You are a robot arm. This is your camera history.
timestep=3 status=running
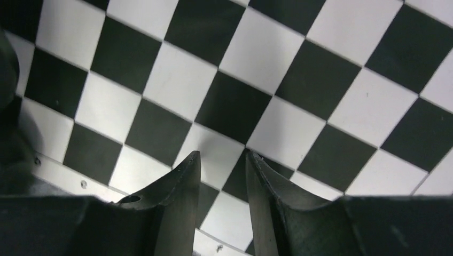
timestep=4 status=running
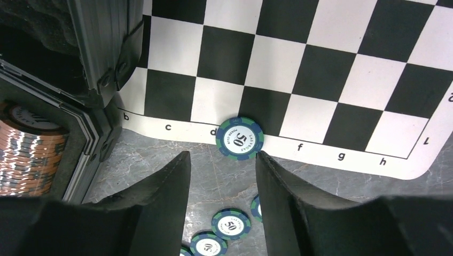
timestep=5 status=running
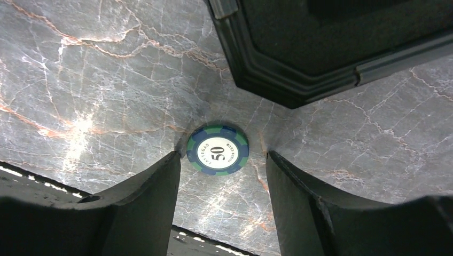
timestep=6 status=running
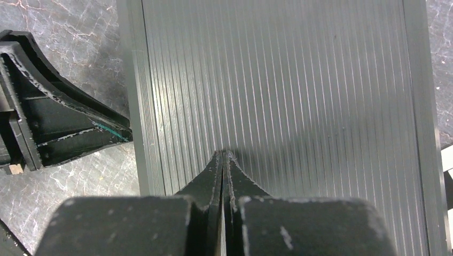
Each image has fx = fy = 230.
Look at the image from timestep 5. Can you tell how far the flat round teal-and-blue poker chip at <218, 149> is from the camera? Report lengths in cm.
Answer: Along the camera's viewing axis, the flat round teal-and-blue poker chip at <218, 149> is 14.6 centimetres out.
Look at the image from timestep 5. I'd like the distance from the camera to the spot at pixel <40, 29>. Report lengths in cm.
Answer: The range from the camera to the spot at pixel <40, 29> is 10.9 centimetres.
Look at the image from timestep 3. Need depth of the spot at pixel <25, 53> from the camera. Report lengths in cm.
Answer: The distance between the lens and the spot at pixel <25, 53> is 14.5 centimetres.
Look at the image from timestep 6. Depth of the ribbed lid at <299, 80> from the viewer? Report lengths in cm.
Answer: The ribbed lid at <299, 80> sits 16.3 centimetres from the camera.
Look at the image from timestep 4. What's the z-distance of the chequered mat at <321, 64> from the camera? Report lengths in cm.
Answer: The chequered mat at <321, 64> sits 16.7 centimetres from the camera.
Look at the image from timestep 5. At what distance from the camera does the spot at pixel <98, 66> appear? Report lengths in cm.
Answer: The spot at pixel <98, 66> is at a depth of 11.9 centimetres.
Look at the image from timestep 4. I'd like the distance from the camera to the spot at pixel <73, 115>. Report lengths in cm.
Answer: The depth of the spot at pixel <73, 115> is 13.7 centimetres.
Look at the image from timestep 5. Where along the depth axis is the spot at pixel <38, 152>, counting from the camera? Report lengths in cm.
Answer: Along the camera's viewing axis, the spot at pixel <38, 152> is 15.3 centimetres out.
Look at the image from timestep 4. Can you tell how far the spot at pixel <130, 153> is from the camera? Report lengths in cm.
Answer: The estimated depth of the spot at pixel <130, 153> from the camera is 20.7 centimetres.
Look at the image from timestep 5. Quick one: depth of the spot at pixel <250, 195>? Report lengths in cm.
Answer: The photo places the spot at pixel <250, 195> at a depth of 17.4 centimetres.
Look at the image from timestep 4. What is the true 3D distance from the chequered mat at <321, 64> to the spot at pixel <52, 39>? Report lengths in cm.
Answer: The chequered mat at <321, 64> and the spot at pixel <52, 39> are 16.7 centimetres apart.
